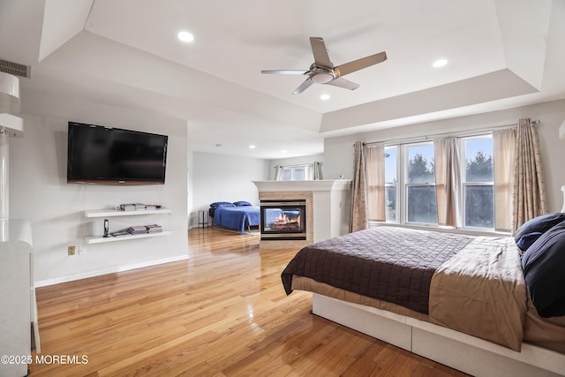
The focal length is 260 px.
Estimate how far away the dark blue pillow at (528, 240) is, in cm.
215.8
